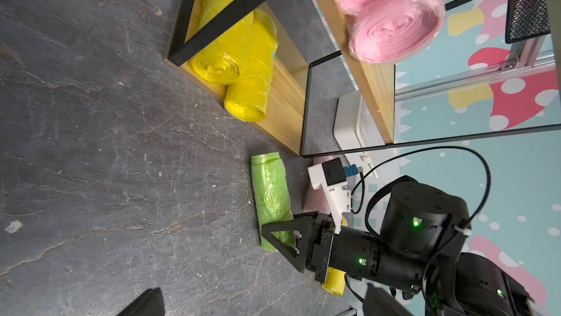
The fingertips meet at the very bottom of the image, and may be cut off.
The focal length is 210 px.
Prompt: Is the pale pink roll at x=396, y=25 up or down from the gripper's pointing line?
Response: up

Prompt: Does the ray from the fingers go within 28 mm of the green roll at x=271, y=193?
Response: no

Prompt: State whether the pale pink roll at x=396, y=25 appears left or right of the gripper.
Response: right

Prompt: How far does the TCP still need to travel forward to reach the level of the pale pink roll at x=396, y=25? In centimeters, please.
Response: approx. 12.6 cm

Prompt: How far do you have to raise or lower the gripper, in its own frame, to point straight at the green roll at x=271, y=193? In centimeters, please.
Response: down 6.7 cm

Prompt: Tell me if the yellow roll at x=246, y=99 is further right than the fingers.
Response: no

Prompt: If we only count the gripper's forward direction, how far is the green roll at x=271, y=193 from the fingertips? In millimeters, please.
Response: approx. 210 mm

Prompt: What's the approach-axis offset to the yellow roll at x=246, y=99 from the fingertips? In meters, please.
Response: approx. 0.215 m

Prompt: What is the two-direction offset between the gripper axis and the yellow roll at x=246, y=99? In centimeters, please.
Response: left 1.7 cm; up 5.4 cm

